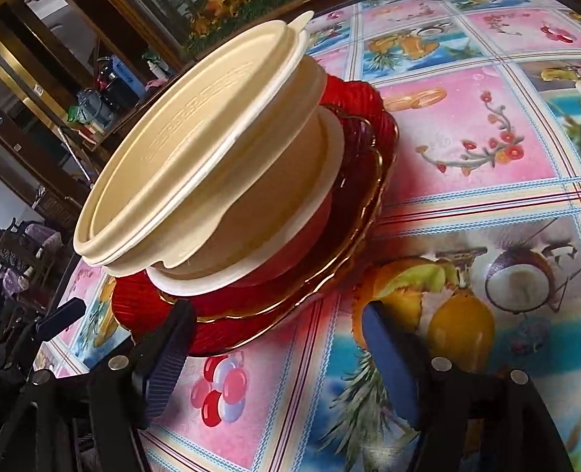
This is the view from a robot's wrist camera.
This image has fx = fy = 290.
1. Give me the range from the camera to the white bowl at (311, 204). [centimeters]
Approximately 10.6 cm
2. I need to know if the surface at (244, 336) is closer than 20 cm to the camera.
Yes
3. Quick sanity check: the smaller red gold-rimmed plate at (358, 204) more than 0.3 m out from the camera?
No
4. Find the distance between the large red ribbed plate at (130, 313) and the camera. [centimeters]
Approximately 14.8 cm
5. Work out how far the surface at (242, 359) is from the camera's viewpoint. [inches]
Approximately 5.7 in
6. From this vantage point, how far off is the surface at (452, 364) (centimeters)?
Approximately 7.0 cm
